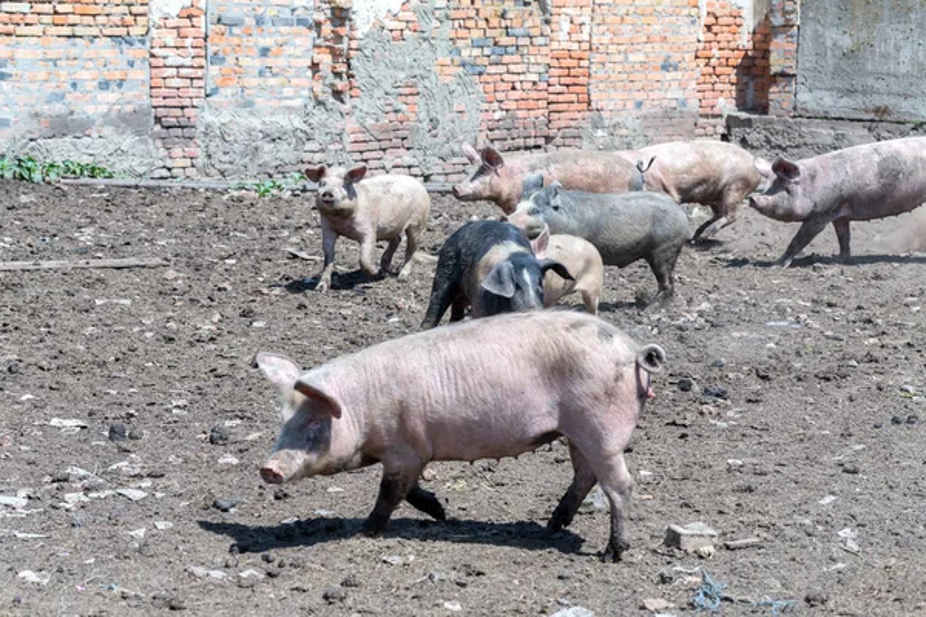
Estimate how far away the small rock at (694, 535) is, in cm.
973.2
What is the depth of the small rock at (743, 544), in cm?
981.2
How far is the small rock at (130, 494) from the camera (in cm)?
1050.1
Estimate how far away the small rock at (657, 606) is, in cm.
882.8
